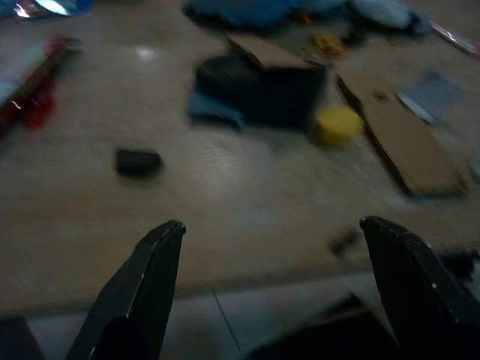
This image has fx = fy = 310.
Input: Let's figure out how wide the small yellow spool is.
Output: 3.4 cm
